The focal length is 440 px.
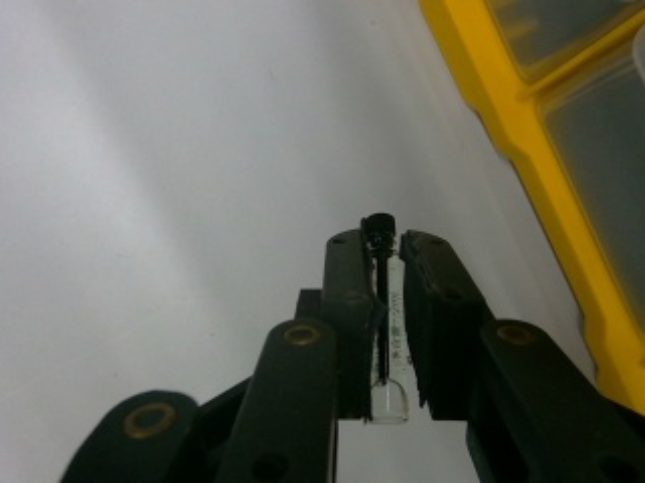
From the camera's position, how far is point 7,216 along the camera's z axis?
18.8cm

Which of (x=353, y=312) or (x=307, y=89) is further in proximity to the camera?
(x=307, y=89)

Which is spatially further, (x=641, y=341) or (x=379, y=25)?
(x=379, y=25)

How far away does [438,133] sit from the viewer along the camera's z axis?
7.67 inches

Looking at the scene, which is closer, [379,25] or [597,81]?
[597,81]

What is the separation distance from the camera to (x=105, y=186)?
0.189 meters

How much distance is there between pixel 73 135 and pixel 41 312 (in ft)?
0.247

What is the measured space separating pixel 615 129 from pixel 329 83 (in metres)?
0.113

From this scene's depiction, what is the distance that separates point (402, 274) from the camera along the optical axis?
0.092 m

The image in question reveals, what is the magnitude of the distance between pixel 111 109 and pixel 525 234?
190 millimetres

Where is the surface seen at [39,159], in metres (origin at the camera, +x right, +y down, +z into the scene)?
(-0.117, -0.034, 0.188)

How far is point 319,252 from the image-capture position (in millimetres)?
193

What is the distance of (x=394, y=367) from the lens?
83mm

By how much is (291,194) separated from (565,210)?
0.374 ft

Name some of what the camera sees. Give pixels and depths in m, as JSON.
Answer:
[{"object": "black cap", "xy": [379, 228], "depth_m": 0.094}]

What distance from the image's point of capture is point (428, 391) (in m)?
0.078

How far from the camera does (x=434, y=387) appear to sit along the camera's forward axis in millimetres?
77

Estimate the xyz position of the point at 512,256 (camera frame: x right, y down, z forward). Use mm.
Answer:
(88, 7, 196)
